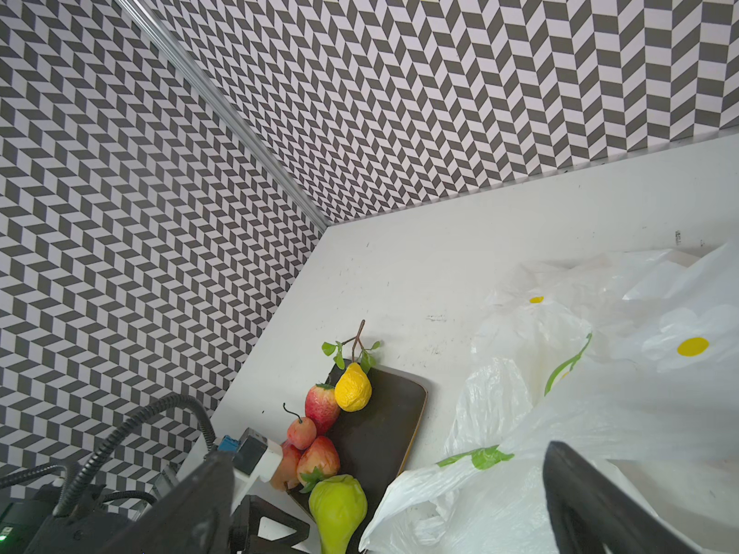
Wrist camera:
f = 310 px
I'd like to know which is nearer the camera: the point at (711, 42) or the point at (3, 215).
The point at (711, 42) is nearer the lens.
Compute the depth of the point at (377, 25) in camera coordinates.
That's 47.7 cm.
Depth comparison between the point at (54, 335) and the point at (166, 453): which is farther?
The point at (166, 453) is deeper.
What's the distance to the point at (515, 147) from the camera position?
It's about 53.9 cm away.
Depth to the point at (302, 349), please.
Depth: 60.8 cm.
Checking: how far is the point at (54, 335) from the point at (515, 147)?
I'd say 88.0 cm.
